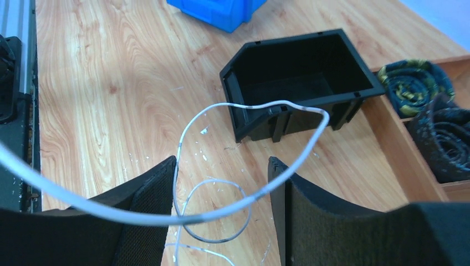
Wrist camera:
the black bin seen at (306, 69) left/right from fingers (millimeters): right by 122
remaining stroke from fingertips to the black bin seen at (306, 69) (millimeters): 240
